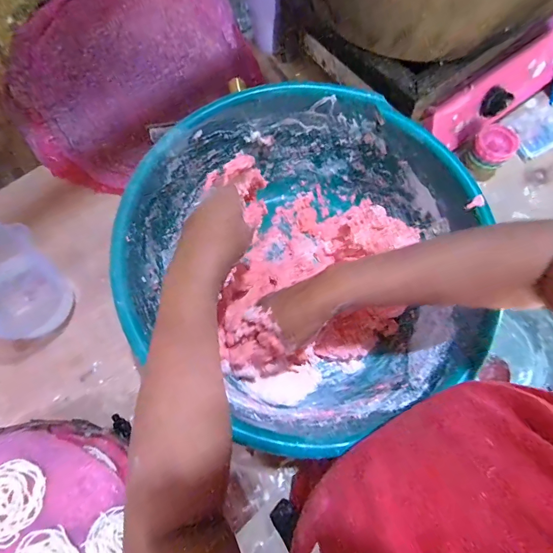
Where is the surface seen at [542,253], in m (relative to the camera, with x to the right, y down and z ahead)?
(0.223, -0.020, 0.299)

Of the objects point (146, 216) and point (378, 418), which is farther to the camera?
point (146, 216)

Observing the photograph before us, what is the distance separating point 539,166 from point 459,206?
32.4 centimetres

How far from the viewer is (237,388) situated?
0.460 m

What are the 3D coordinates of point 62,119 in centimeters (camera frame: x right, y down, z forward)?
(-37.7, -27.8, 60.1)

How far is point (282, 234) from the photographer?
580 millimetres

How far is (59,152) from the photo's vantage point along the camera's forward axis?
2.008 ft

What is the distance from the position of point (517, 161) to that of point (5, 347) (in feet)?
2.919

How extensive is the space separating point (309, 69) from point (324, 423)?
656 millimetres

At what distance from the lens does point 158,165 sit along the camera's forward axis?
0.426m

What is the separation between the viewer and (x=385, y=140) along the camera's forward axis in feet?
1.582

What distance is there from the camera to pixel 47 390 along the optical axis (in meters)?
0.495

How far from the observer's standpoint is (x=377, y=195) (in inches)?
21.96

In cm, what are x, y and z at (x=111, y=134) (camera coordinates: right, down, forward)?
(-30.4, -26.2, 63.0)

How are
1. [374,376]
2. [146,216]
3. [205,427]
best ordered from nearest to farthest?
1. [205,427]
2. [146,216]
3. [374,376]

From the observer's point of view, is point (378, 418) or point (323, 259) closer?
point (378, 418)

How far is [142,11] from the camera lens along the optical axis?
593mm

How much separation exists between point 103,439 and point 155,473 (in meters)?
0.182

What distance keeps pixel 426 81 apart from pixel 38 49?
59.3 centimetres

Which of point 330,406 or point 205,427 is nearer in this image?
point 205,427

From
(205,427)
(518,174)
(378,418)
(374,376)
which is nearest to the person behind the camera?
(205,427)

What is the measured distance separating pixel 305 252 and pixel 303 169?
139 mm

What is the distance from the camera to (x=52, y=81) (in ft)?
1.847
